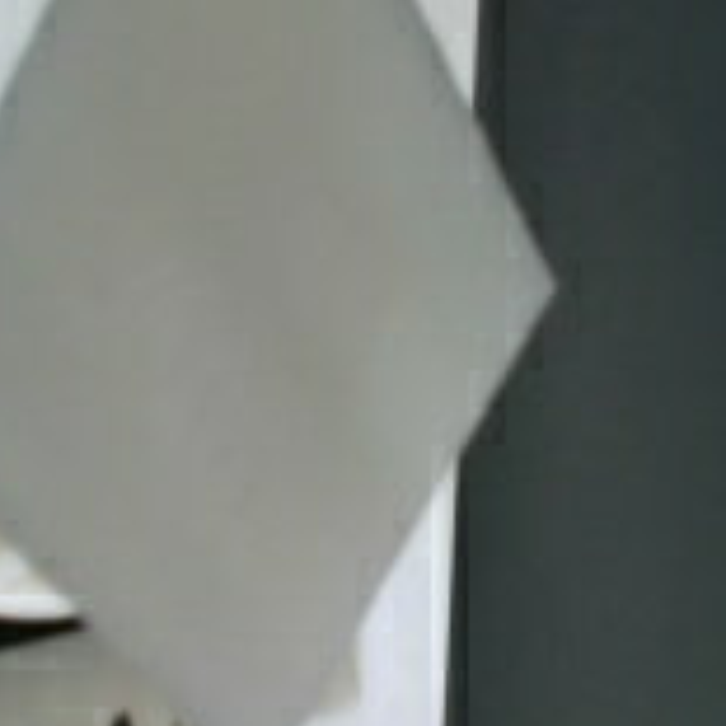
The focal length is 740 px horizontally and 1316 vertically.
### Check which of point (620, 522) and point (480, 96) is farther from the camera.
point (620, 522)

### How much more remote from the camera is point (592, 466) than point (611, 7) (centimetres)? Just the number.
3.4

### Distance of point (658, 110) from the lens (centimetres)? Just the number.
17.6

